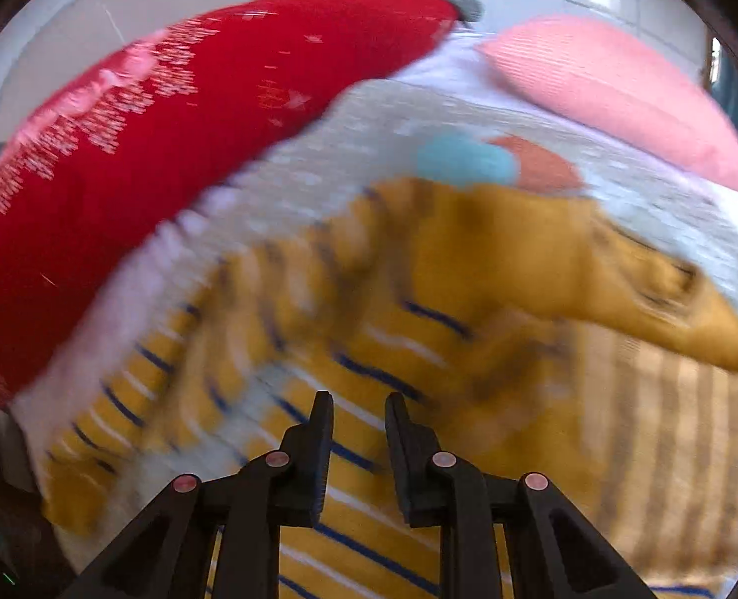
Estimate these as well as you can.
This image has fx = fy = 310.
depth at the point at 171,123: 214 mm
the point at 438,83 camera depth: 406 mm
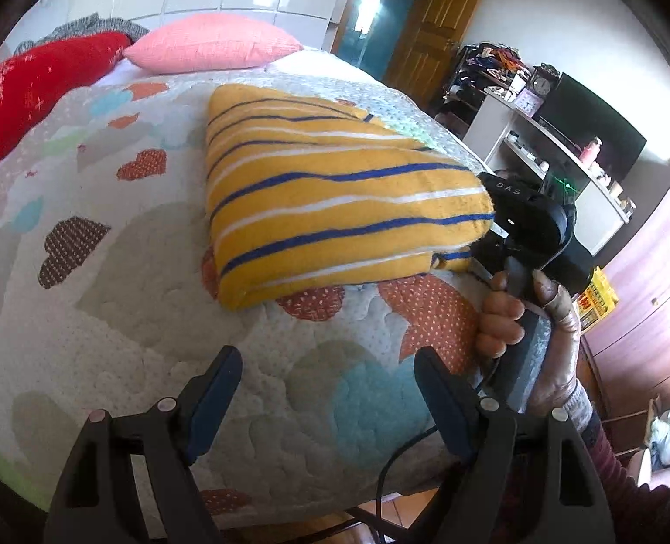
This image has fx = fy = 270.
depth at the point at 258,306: 145 mm
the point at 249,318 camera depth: 139 mm
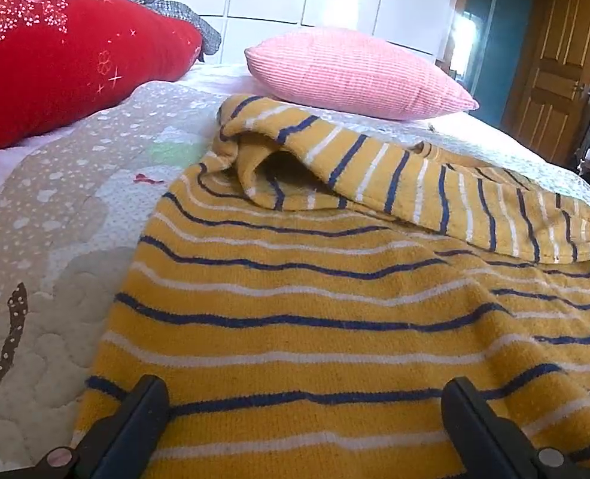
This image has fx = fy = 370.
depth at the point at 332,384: 120 mm
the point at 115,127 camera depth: 366 mm
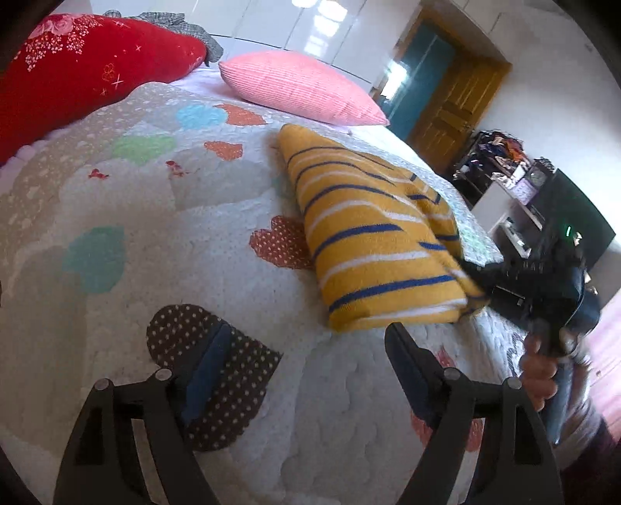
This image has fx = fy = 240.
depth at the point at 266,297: 148 mm
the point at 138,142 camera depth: 207 mm
